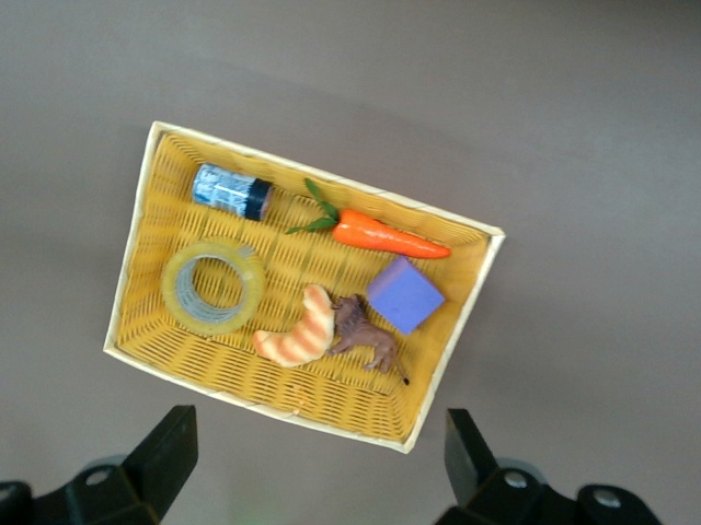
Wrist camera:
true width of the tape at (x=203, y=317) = 0.118 m
